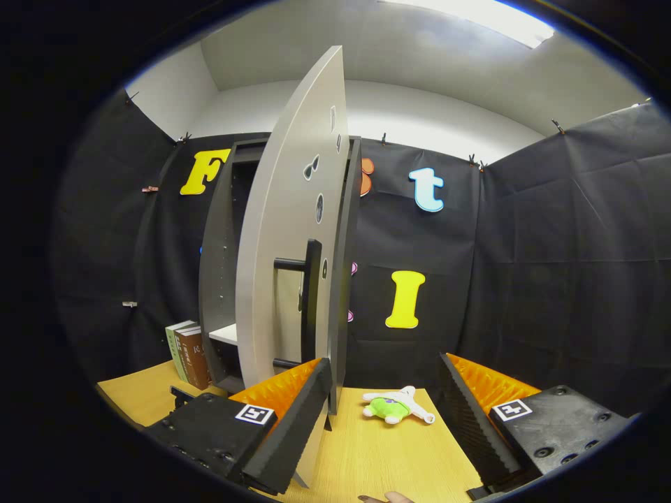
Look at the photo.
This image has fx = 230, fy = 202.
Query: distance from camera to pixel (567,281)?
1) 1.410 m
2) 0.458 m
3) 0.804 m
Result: 2
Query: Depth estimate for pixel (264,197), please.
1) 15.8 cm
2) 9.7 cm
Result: 1
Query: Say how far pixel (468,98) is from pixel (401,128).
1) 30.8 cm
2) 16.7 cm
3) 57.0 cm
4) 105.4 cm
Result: 4
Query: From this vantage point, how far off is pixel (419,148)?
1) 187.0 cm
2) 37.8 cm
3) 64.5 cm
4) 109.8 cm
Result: 4
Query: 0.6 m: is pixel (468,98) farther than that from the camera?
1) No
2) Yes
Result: 2
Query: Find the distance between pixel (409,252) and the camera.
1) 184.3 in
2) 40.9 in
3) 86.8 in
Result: 2
